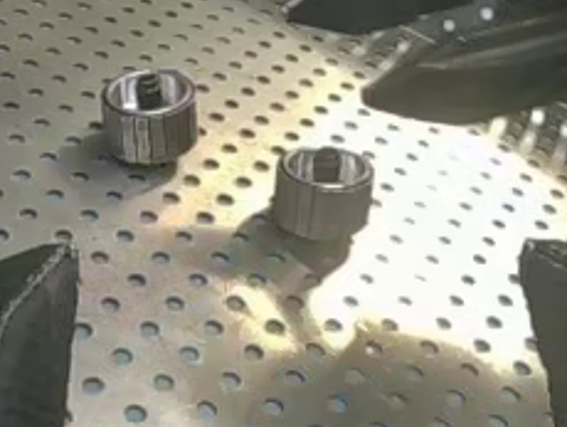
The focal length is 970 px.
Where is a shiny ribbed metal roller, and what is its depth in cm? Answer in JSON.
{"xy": [151, 104], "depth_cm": 34.5}
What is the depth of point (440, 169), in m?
0.40
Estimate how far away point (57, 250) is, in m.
0.10
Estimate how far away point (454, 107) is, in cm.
29.1
